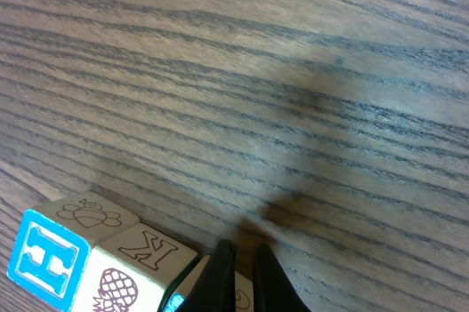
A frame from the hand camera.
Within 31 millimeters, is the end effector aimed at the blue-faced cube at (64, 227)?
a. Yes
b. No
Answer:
b. No
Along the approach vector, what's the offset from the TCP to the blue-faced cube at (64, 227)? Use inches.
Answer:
0.4 inches
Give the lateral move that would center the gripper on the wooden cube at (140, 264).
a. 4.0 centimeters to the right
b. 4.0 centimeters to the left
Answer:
b. 4.0 centimeters to the left
